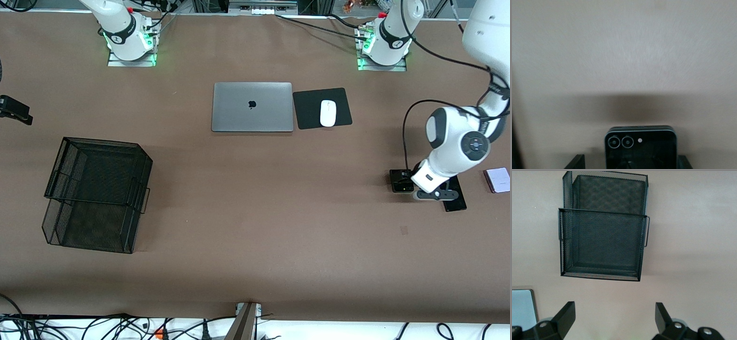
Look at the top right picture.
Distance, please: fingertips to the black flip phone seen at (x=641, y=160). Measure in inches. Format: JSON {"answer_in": 1.0}
